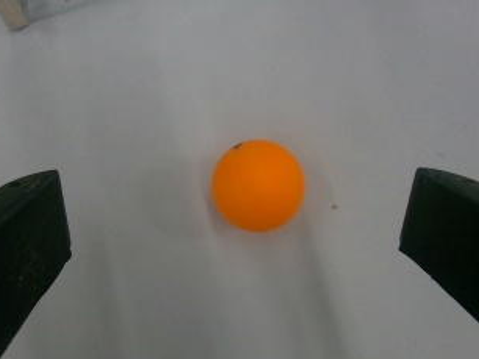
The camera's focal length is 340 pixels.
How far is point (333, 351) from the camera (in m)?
0.16
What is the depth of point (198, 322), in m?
0.16
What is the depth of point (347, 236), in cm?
16.5
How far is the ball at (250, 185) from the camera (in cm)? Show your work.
Actual size ≈ 3.9 cm
Edges: (211, 185), (305, 185)
Apparent size = 305 - 211 = 94 px
Depth = focal length × actual size / apparent size = 340 × 3.9 / 94 = 14.1 cm
